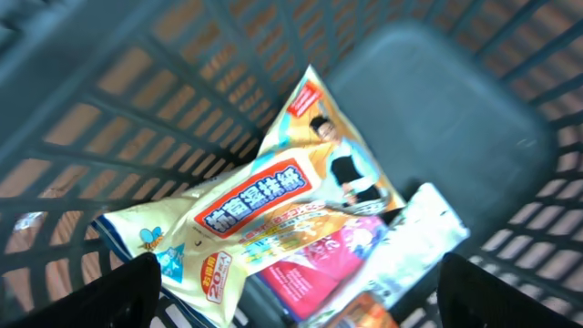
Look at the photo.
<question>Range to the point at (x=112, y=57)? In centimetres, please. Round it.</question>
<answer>13cm</answer>
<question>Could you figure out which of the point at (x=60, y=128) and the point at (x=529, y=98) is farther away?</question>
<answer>The point at (x=529, y=98)</answer>
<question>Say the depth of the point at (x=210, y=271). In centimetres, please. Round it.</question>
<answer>23cm</answer>
